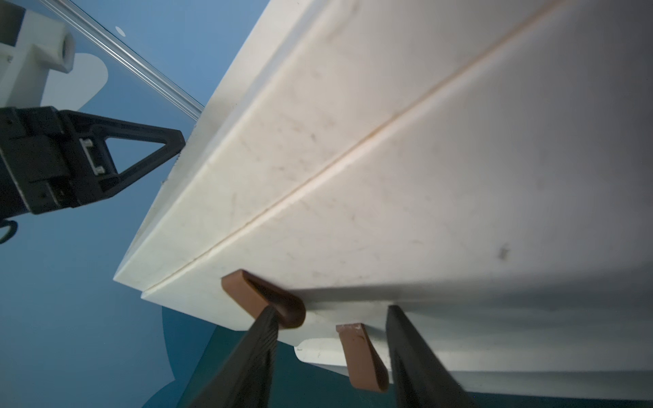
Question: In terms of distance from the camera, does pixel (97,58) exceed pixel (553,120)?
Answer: yes

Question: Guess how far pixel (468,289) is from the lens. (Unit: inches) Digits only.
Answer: 2.9

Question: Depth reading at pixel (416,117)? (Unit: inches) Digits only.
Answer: 1.6

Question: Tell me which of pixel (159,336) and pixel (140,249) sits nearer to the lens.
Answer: pixel (140,249)

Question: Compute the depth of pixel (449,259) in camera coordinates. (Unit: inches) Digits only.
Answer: 2.6

